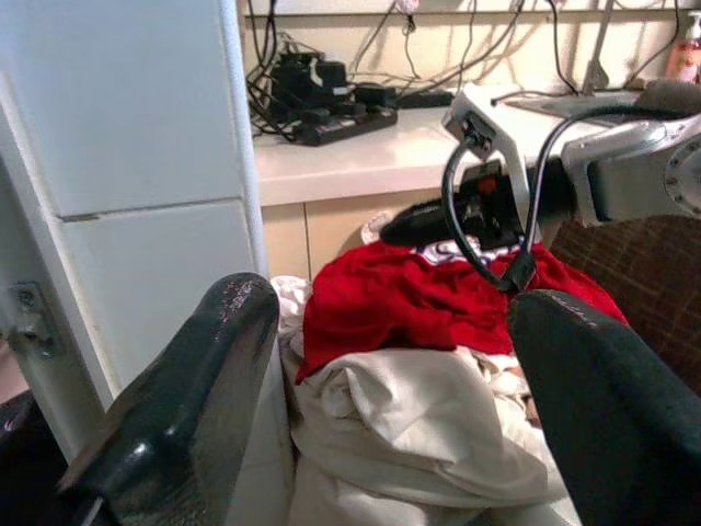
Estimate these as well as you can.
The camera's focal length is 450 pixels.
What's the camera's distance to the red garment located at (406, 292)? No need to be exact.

45 centimetres

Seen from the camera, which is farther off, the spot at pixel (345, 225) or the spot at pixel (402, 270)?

the spot at pixel (345, 225)

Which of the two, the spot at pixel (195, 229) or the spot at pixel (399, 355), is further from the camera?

the spot at pixel (399, 355)

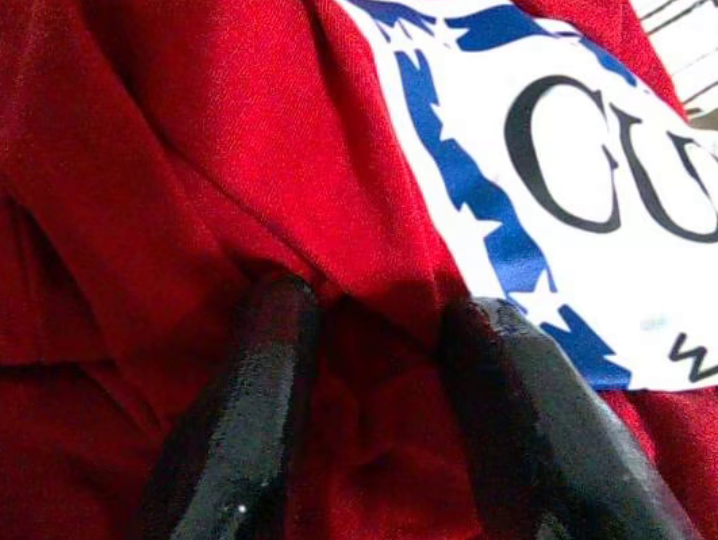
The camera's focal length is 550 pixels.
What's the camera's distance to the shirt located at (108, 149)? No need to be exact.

9 centimetres

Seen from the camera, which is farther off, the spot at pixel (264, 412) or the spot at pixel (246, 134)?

the spot at pixel (246, 134)

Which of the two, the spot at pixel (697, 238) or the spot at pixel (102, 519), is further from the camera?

the spot at pixel (697, 238)

